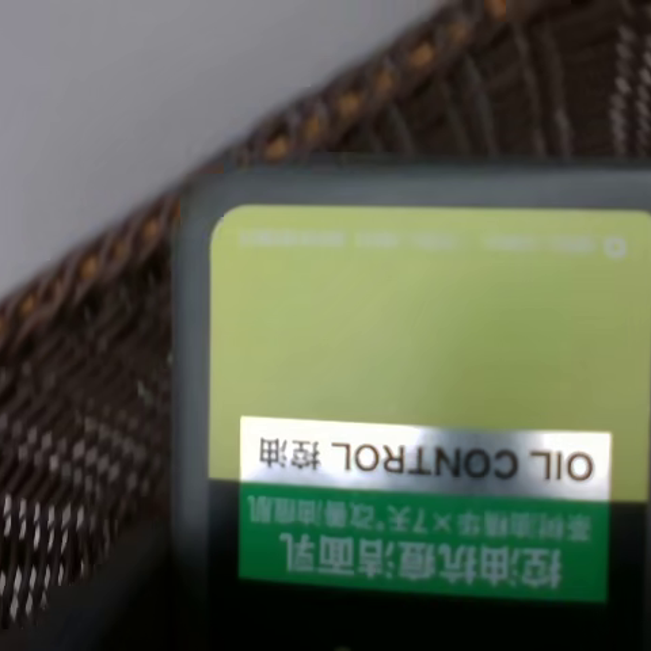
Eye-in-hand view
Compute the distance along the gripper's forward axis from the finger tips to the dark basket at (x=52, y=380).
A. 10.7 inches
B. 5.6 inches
B
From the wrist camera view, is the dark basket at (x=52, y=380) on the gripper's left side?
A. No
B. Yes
B
